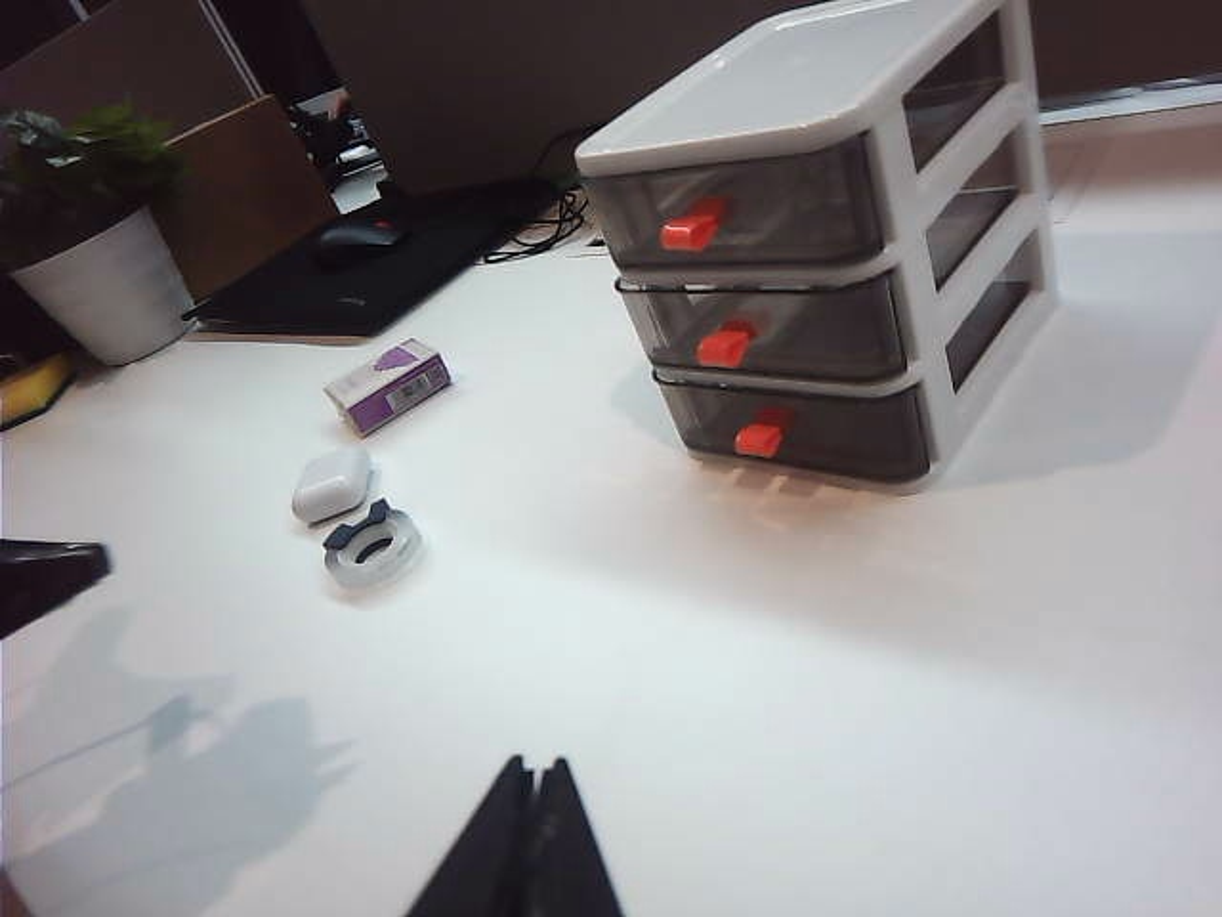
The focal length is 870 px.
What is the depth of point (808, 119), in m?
0.29
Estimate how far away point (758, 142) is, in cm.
29.6
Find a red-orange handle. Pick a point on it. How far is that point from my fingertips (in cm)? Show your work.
Where the fingertips would meet: pixel (540, 793), depth ≈ 9.6 cm
Red-orange handle: pixel (722, 344), depth ≈ 34.9 cm
Forward = object depth - fingertip depth = 34.9 - 9.6 = 25.3 cm
Right of the fingertips ≈ 4.9 cm
Down from the fingertips ≈ -8.2 cm
Straight-line distance = √(forward² + right² + down²) = √(25.3² + 4.9² + (-8.2)²) = 27.0 cm
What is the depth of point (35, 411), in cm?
93.2
